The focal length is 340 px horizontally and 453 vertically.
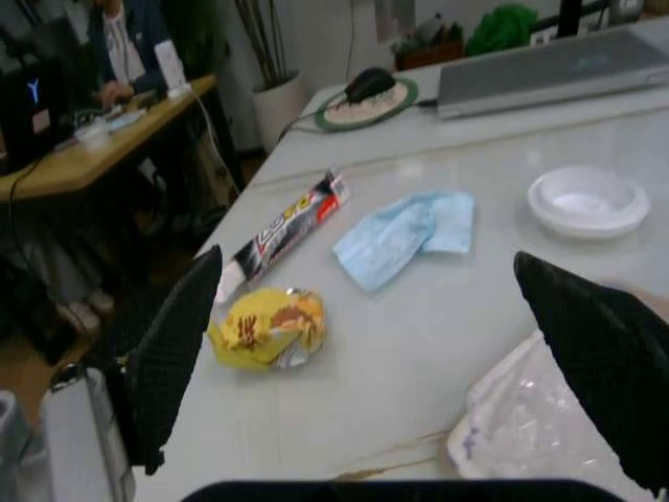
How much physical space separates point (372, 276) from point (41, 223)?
185.9cm

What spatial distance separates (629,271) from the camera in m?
0.27

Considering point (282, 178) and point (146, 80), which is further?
point (146, 80)

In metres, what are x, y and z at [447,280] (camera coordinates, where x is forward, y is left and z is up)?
(0.316, -0.109, -0.023)

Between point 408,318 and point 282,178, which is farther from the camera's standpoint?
point 282,178

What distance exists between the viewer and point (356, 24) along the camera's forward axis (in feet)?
7.56

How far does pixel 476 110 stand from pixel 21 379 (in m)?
2.25

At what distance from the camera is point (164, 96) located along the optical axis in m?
1.53

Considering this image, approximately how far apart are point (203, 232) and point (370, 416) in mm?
1858

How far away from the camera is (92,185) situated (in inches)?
41.47

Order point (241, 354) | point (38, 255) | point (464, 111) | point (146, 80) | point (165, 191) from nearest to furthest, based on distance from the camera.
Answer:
point (241, 354) → point (464, 111) → point (38, 255) → point (146, 80) → point (165, 191)

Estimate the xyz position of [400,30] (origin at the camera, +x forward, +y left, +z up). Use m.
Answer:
(1.749, -0.360, 0.848)

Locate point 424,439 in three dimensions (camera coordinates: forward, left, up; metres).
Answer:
(0.226, -0.063, -0.097)

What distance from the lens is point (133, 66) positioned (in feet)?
6.03

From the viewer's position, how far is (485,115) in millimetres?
518

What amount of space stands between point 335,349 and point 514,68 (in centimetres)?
51.8

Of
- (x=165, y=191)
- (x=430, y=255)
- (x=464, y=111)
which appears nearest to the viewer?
(x=430, y=255)

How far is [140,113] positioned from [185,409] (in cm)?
139.7

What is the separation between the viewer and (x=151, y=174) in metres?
2.09

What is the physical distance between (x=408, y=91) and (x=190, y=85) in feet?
3.78

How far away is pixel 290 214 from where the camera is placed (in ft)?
1.34

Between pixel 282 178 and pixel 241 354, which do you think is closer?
pixel 241 354

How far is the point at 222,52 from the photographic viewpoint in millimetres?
2686
